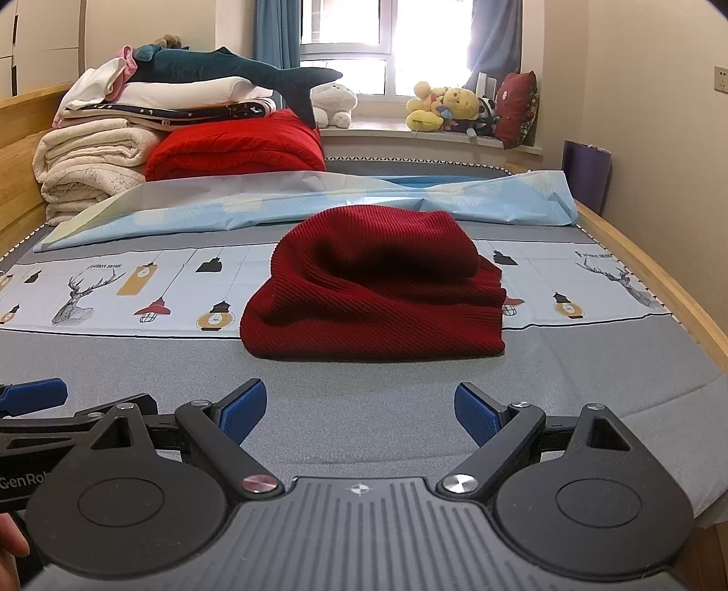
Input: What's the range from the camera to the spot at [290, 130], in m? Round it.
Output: Approx. 0.91 m
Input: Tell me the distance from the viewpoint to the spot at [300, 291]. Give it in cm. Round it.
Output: Approx. 44 cm
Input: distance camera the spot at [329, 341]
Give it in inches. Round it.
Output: Approx. 17 in
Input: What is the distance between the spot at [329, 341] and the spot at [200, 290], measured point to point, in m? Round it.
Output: Approx. 0.30 m
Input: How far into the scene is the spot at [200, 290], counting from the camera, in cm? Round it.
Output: Approx. 57 cm
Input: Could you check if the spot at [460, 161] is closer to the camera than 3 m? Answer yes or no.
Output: Yes
